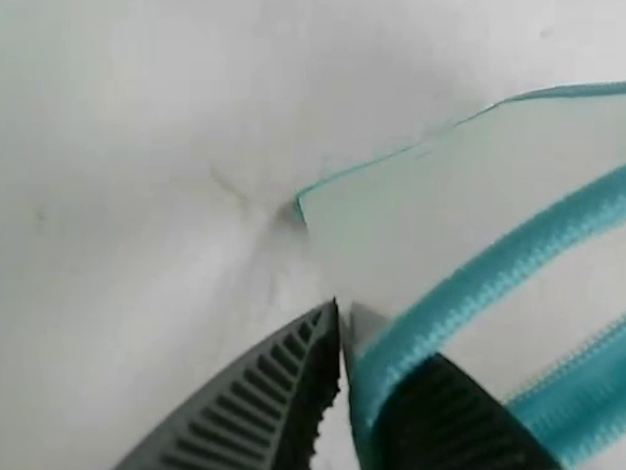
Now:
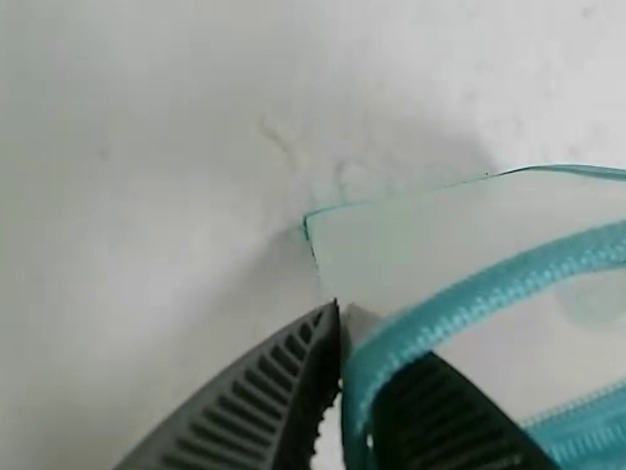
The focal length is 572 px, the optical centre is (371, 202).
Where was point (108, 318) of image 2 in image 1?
[60, 398]
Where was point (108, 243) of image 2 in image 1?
[59, 314]
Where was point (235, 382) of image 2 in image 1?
on the gripper
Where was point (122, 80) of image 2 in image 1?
[72, 138]
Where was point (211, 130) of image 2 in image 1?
[168, 184]
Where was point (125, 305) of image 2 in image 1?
[77, 383]
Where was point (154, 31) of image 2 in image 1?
[105, 84]
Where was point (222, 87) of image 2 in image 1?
[180, 137]
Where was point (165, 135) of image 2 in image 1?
[119, 192]
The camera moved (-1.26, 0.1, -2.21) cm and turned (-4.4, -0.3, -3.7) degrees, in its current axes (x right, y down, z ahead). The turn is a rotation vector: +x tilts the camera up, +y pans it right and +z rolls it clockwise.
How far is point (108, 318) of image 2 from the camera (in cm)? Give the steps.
Same point in image 1: (60, 398)
Lens distortion: small
Corrected for the turn = (60, 398) rotated by (4.4, 0.3, 3.7) degrees = (60, 330)
Parallax in x = 60 - 108 = -48 px
Pixels from centre = 60 - 371 = -311 px
Depth = (focal length · move right - pixels from centre · move ahead) / parallax = (572 · (-1.26) - (-311) · (-2.21)) / (-48) = (-720.72 - 687.31) / (-48) = -1408.03 / (-48) = 29.3 cm
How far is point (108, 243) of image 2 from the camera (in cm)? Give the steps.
Same point in image 1: (59, 314)
Lens distortion: small
Corrected for the turn = (59, 314) rotated by (4.4, 0.3, 3.7) degrees = (61, 249)
Parallax in x = 61 - 108 = -47 px
Pixels from centre = 61 - 371 = -310 px
Depth = (focal length · move right - pixels from centre · move ahead) / parallax = (572 · (-1.26) - (-310) · (-2.21)) / (-47) = (-720.72 - 685.1) / (-47) = -1405.82 / (-47) = 29.9 cm
